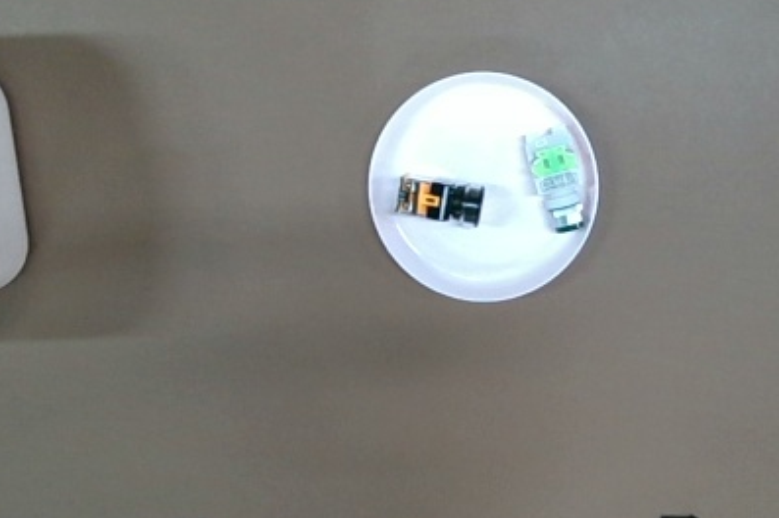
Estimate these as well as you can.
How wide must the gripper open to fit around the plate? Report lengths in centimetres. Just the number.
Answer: 18.3
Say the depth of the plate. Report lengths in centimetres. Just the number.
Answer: 61.1
